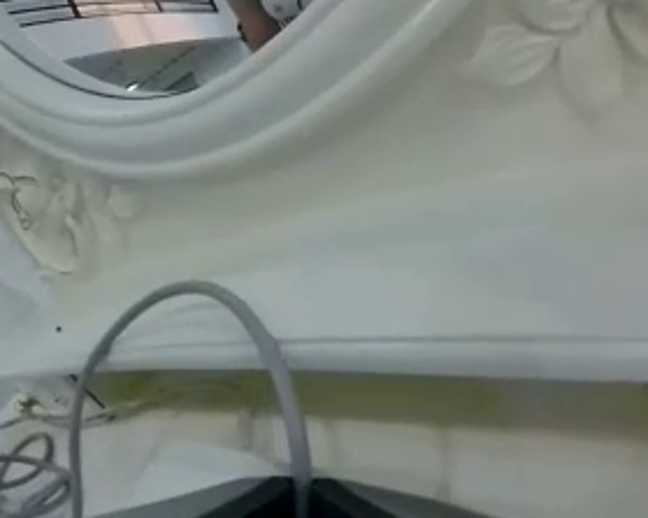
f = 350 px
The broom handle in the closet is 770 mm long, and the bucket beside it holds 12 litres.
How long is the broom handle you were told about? The broom handle is 770 mm long.
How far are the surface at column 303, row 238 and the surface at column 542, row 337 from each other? 15.6cm.
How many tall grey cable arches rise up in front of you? Just one
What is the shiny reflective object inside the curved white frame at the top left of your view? It is a mirror.
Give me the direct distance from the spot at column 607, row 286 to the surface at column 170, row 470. 20.9cm.
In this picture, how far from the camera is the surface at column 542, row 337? 8.4cm.
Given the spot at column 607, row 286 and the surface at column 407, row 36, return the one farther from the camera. The surface at column 407, row 36.
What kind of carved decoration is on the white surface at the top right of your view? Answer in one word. Flower
